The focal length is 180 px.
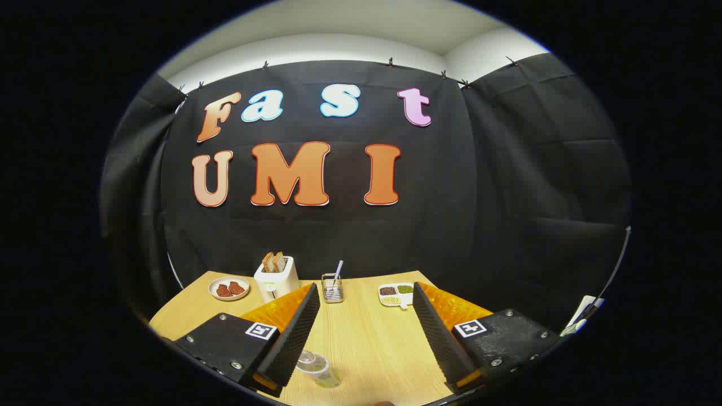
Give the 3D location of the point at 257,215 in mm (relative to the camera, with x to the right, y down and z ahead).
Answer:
(-485, 24, 721)

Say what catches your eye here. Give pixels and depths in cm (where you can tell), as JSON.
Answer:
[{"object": "wooden table", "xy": [366, 344], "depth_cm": 36.2}, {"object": "bottle", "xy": [318, 369]}]

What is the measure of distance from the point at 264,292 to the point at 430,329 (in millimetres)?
561

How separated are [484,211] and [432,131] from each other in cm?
51.5

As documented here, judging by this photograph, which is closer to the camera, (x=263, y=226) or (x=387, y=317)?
(x=387, y=317)

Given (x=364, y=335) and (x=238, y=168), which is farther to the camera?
(x=238, y=168)

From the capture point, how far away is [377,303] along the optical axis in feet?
1.92

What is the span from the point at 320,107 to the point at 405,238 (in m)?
0.80

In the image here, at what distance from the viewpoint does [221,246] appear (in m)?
0.72

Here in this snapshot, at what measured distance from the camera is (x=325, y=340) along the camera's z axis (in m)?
0.37

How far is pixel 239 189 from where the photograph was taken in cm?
70.2

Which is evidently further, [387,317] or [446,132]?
[446,132]

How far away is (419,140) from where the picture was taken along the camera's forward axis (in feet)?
2.58

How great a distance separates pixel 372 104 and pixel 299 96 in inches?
14.34

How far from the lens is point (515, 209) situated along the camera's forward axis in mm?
631

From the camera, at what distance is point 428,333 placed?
0.09 meters

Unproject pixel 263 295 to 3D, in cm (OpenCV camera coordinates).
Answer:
(-33.4, 31.6, 46.7)

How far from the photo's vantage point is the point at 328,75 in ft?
2.29
